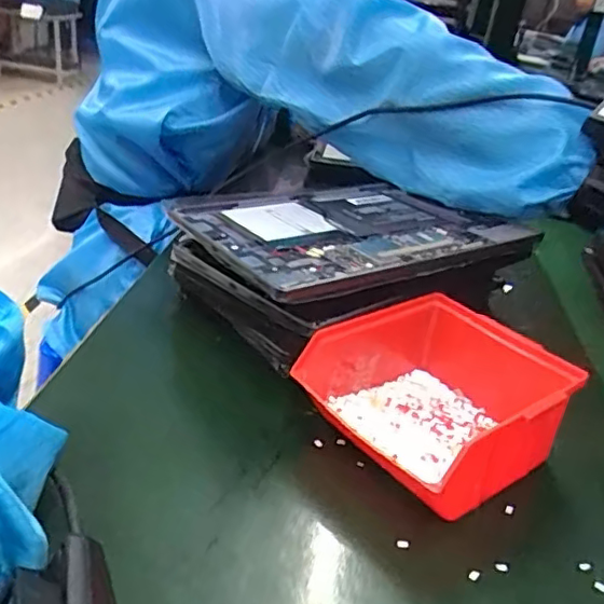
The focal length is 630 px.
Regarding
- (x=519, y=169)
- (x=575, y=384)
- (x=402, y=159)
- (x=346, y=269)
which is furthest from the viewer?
(x=402, y=159)

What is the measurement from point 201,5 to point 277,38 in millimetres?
95

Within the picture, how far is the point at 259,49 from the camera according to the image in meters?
0.638

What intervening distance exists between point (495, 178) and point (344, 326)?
24.0 cm

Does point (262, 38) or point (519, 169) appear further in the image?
point (262, 38)

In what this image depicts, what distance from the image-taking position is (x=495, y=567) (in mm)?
323

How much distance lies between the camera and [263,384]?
0.433 m

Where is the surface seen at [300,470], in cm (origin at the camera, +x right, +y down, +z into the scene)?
(-0.1, 10.0, 37.2)

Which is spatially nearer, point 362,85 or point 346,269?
point 346,269

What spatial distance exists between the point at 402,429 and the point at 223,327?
15.9cm

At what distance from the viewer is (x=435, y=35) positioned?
1.807ft

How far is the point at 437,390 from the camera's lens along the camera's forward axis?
0.447 meters

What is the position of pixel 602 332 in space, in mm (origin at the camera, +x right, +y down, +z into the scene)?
(282, 29, 591)

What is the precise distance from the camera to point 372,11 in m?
0.571

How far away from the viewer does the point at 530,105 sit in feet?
1.720

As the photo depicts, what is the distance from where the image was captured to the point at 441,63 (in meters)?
0.546

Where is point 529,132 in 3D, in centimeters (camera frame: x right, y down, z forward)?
(19.1, -14.3, 52.8)

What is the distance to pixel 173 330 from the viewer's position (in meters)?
0.526

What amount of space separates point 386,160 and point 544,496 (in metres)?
0.347

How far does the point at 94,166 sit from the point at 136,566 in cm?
61.7

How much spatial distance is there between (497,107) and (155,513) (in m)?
0.419

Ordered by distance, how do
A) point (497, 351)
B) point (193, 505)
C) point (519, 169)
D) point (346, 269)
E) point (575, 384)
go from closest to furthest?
1. point (193, 505)
2. point (575, 384)
3. point (346, 269)
4. point (497, 351)
5. point (519, 169)

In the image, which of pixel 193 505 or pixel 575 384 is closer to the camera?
pixel 193 505
